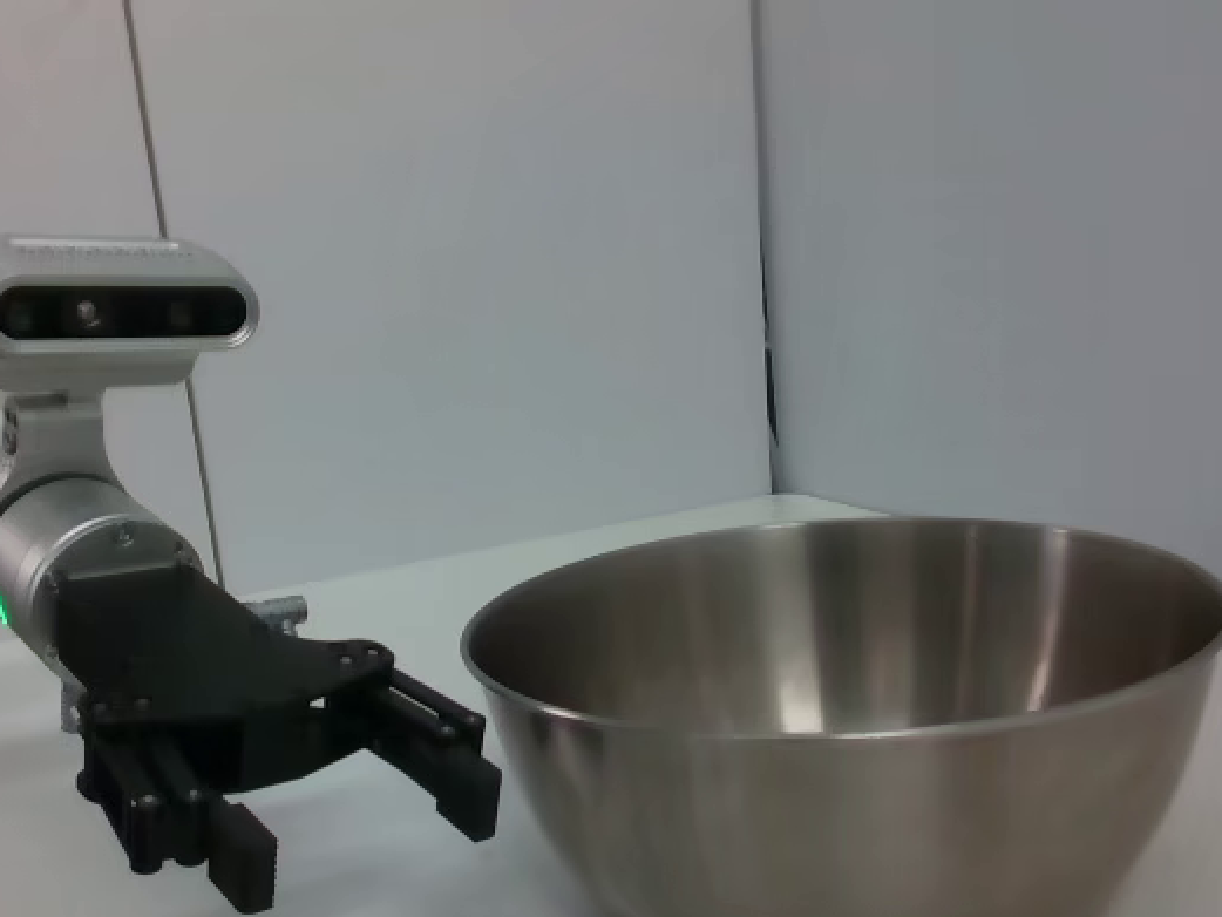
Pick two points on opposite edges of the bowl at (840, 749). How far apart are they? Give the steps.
Real span ≈ 18.5 cm
Edge pixels: (505, 749), (1190, 749)
Span in pixels = 1190 − 505 = 685 px
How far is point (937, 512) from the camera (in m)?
0.892
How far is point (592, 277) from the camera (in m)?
0.950
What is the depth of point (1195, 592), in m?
0.422
